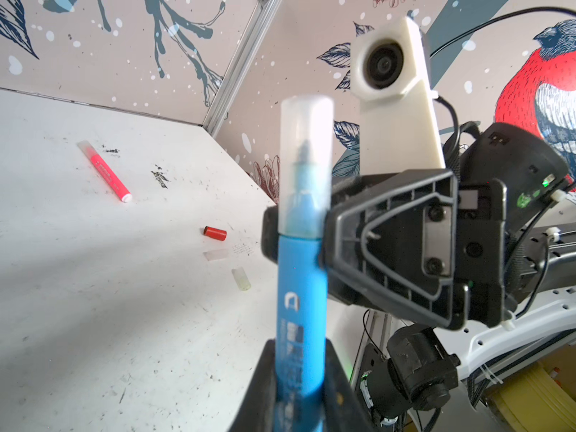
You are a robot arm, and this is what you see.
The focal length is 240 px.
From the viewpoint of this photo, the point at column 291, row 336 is 0.065 m away.
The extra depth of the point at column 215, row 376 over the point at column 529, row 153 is 0.140 m.
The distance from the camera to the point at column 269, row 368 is 0.067 m.
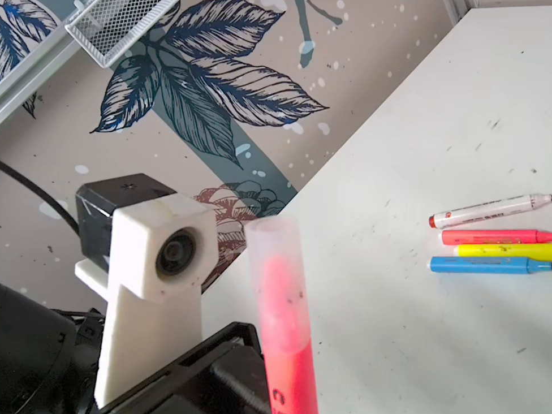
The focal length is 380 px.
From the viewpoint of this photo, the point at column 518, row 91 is 0.469 m away.
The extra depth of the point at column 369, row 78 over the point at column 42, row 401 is 0.516 m.
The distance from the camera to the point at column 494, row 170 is 0.420 m.
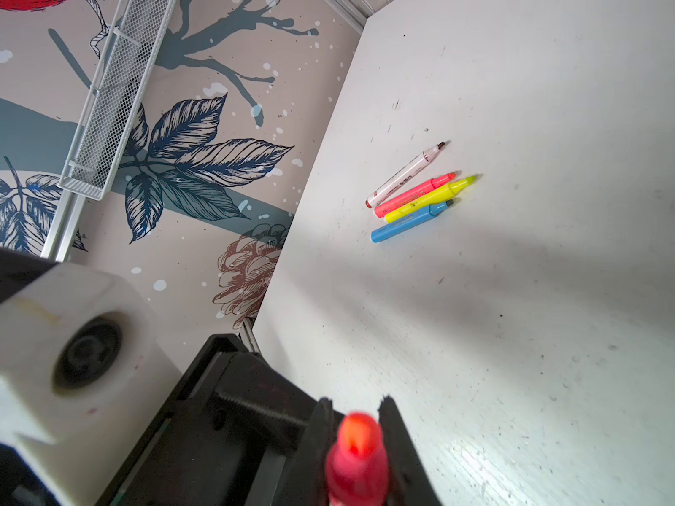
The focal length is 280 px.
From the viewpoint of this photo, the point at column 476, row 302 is 0.248 m away.
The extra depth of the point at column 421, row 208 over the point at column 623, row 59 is 0.117 m.
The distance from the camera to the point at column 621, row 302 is 0.169 m.
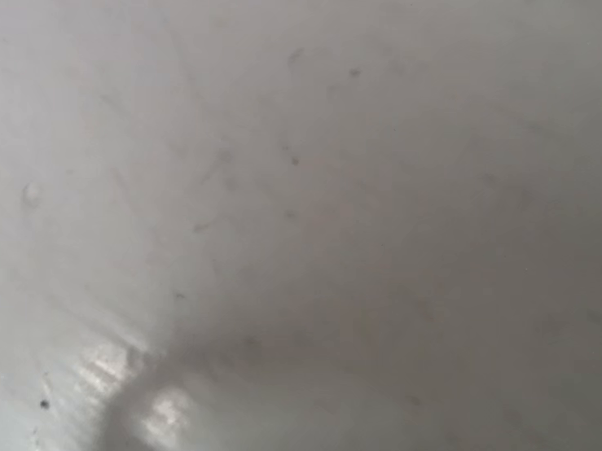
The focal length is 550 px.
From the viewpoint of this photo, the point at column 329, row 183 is 0.091 m away.
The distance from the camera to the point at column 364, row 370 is 0.096 m.
